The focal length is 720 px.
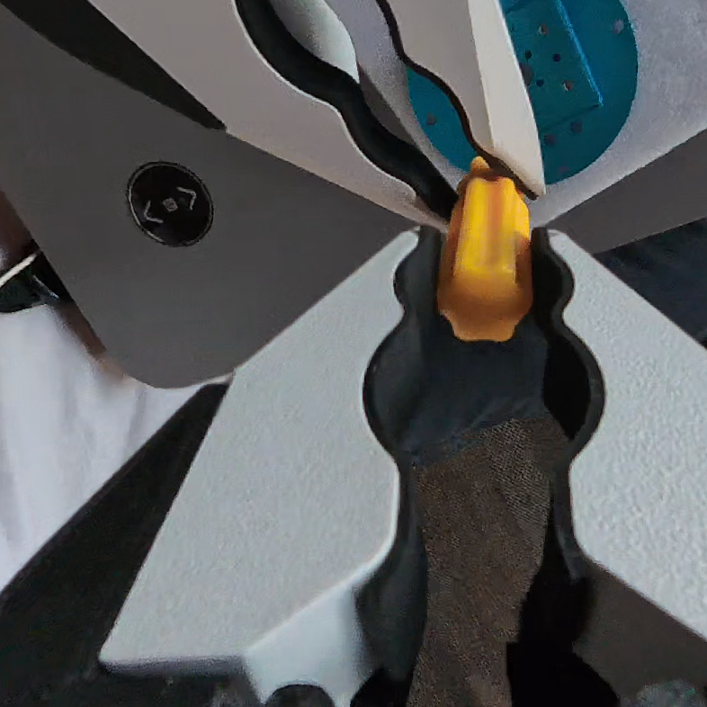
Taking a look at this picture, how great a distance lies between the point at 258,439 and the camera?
9.2 cm

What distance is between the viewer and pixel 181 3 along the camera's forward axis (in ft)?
0.48

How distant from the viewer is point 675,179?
0.800 feet

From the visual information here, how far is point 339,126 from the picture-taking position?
0.515ft

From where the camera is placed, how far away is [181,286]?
1.061 ft

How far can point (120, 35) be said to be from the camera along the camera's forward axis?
0.15 metres
